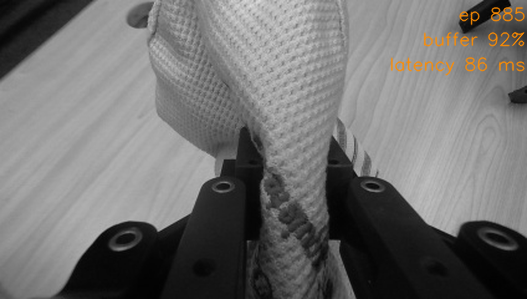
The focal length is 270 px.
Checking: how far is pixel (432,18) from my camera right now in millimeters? 306 mm
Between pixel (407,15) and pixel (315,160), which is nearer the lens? pixel (315,160)
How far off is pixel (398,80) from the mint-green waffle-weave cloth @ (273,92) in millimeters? 246 mm
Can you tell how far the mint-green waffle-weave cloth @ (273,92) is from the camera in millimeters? 76 mm
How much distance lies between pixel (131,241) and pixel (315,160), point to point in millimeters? 51 mm
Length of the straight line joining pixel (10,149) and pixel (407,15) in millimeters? 458 mm
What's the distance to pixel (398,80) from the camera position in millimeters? 274 mm
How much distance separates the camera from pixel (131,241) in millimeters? 61 mm
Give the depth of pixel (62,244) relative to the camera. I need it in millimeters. 229 mm
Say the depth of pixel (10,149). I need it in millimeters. 276 mm
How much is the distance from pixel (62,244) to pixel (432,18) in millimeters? 439 mm
